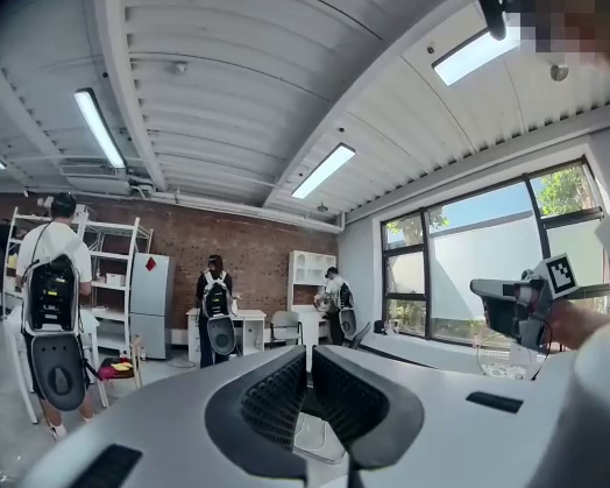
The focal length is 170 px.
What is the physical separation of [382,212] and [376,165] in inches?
44.81

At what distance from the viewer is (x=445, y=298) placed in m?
2.138

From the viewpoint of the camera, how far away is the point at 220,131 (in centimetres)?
177.0

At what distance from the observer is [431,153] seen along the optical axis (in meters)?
1.841

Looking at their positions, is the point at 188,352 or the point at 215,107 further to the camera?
the point at 188,352

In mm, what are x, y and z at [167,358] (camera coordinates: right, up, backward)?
(-2063, -1630, -1902)

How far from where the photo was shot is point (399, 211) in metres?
2.946

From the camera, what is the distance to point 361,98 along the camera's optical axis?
1343 mm

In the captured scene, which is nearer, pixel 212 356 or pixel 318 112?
pixel 318 112

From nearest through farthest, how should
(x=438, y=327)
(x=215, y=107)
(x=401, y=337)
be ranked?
(x=215, y=107)
(x=438, y=327)
(x=401, y=337)

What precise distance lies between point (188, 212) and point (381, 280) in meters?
3.821

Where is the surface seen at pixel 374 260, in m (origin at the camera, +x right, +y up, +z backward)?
(1.321, -0.301, -3.196)

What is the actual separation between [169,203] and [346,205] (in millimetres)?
3322

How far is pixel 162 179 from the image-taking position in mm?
2456

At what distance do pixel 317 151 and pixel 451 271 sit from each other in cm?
257.3

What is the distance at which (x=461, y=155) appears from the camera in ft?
5.638

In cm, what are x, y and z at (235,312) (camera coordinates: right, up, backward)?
(-113.5, -110.1, -262.9)

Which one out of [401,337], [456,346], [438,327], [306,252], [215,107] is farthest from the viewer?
[306,252]

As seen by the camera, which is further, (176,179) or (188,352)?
(176,179)

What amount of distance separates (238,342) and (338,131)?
11.357ft

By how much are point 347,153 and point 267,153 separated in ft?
3.591

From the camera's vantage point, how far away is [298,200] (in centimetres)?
349.3

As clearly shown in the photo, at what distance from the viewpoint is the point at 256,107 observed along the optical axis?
149.9 centimetres
